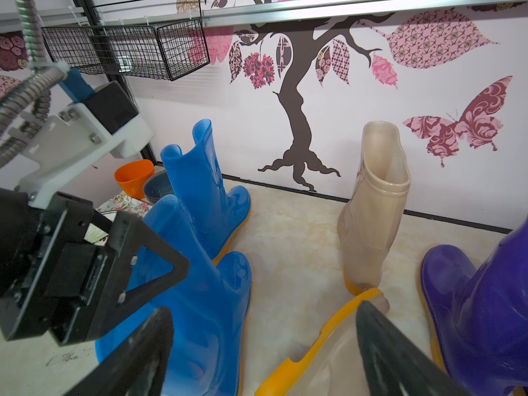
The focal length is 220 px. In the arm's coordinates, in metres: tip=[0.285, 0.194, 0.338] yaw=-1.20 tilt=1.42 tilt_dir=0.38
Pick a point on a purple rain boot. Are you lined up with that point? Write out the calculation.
Purple rain boot: pixel (508, 312)
Going straight down, the gripper lands: below the image
Error right in the image ~ 0.253 m
Error up in the image ~ 0.081 m
Image right, in the arm's axes = (cos(yaw), sin(yaw)) = (cos(-1.20), sin(-1.20)) = (0.362, -0.932)
Image up, in the arm's axes = (-sin(yaw), cos(yaw)) = (0.932, 0.362)
Move = error right * image right + error up * image up = 0.253 * (0.362, -0.932) + 0.081 * (0.932, 0.362) = (0.167, -0.206) m
Target = tip + move = (0.285, 0.194) + (0.167, -0.206) = (0.452, -0.012) m
Distance to move = sqrt(0.167**2 + (-0.206)**2) = 0.265 m
Lined up (within 0.02 m)? 0.265 >= 0.02, so no
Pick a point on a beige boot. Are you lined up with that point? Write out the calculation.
Beige boot: pixel (370, 217)
Going straight down, the gripper lands: below the image
Error right in the image ~ 0.132 m
Error up in the image ~ 0.179 m
Image right, in the arm's axes = (cos(yaw), sin(yaw)) = (cos(-1.20), sin(-1.20)) = (0.362, -0.932)
Image up, in the arm's axes = (-sin(yaw), cos(yaw)) = (0.932, 0.362)
Move = error right * image right + error up * image up = 0.132 * (0.362, -0.932) + 0.179 * (0.932, 0.362) = (0.215, -0.058) m
Target = tip + move = (0.285, 0.194) + (0.215, -0.058) = (0.500, 0.136) m
Distance to move = sqrt(0.215**2 + (-0.058)**2) = 0.223 m
Lined up (within 0.02 m)? 0.223 >= 0.02, so no
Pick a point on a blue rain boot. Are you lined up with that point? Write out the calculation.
Blue rain boot: pixel (220, 211)
Going straight down, the gripper lands: below the image
Error right in the image ~ -0.114 m
Error up in the image ~ 0.313 m
Image right, in the arm's axes = (cos(yaw), sin(yaw)) = (cos(-1.20), sin(-1.20)) = (0.362, -0.932)
Image up, in the arm's axes = (-sin(yaw), cos(yaw)) = (0.932, 0.362)
Move = error right * image right + error up * image up = -0.114 * (0.362, -0.932) + 0.313 * (0.932, 0.362) = (0.250, 0.220) m
Target = tip + move = (0.285, 0.194) + (0.250, 0.220) = (0.535, 0.414) m
Distance to move = sqrt(0.250**2 + 0.220**2) = 0.333 m
Lined up (within 0.02 m)? 0.333 >= 0.02, so no
